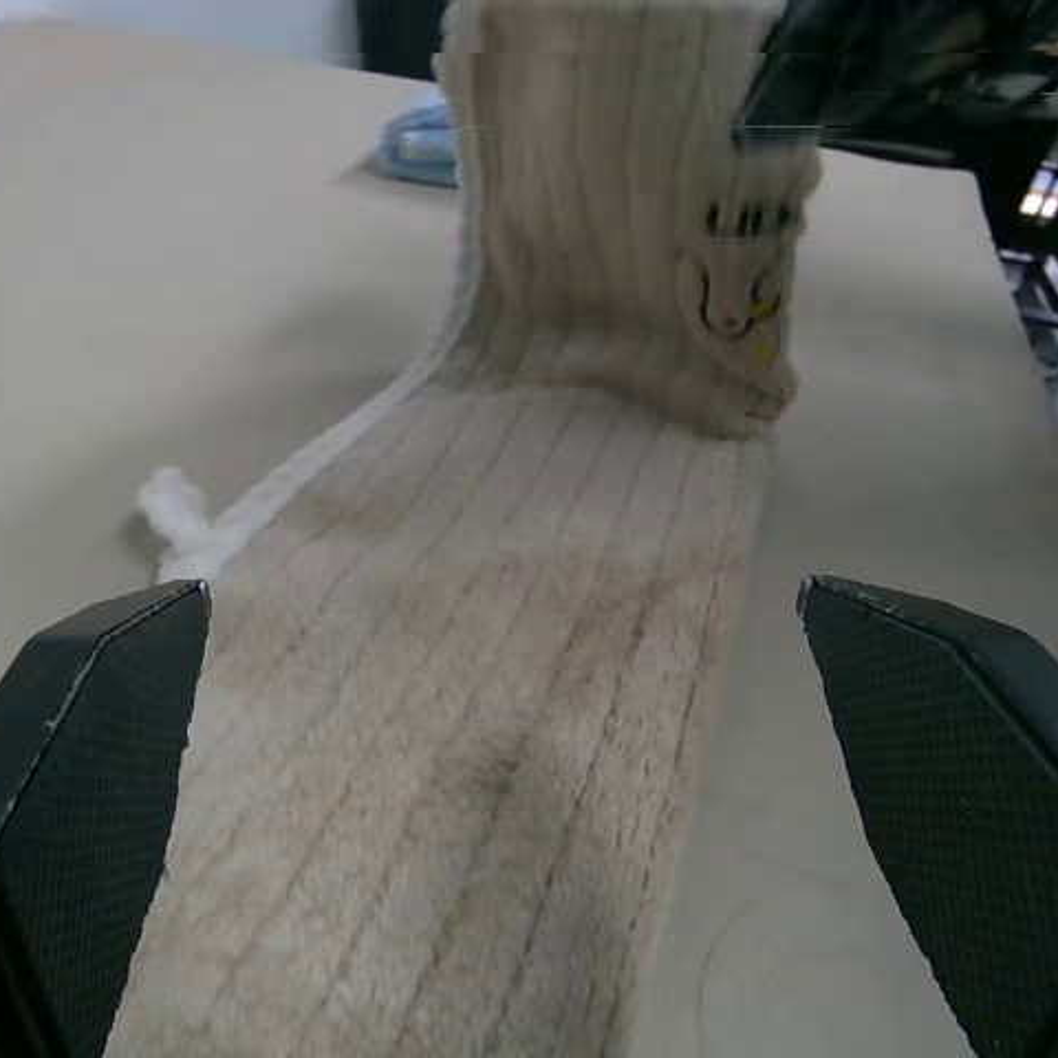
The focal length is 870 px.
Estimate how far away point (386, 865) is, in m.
0.13
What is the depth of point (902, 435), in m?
0.27
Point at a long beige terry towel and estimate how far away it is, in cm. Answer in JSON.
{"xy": [474, 607], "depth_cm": 17.8}
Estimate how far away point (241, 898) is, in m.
0.12
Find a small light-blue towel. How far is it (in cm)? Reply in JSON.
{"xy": [415, 153], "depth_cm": 45.5}
